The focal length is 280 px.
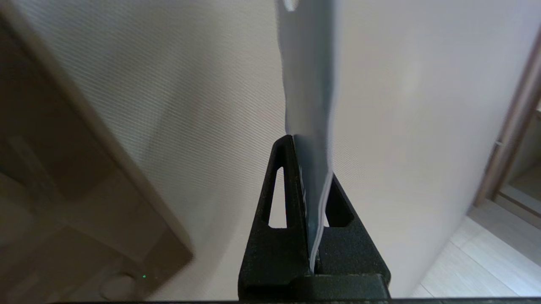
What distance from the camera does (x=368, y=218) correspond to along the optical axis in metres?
0.375

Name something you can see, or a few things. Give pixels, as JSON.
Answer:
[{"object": "sign", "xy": [309, 84]}]
